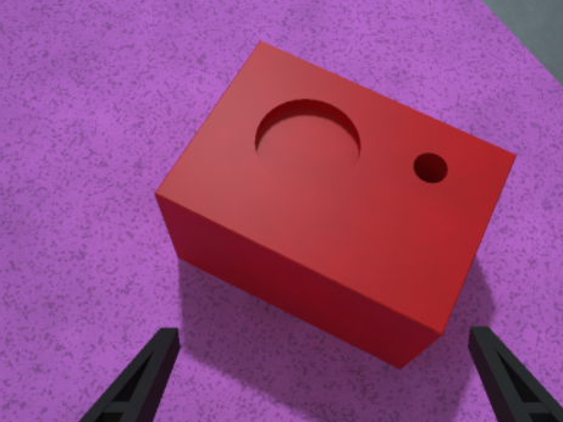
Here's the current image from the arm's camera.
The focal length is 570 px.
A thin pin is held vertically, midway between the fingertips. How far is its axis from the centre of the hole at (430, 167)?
About 0.089 metres.
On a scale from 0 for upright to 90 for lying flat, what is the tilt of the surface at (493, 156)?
About 90 deg.
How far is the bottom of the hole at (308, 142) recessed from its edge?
About 0.005 metres.
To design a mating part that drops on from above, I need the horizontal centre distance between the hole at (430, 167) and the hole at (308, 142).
About 0.045 metres.
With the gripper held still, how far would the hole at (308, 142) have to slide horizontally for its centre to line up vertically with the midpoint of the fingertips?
About 0.085 metres.
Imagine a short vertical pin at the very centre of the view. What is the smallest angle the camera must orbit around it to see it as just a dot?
About 27 deg.
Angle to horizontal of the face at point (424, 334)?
About 90 deg.
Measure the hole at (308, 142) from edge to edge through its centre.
About 0.038 metres.
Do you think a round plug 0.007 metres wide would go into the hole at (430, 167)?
Yes.
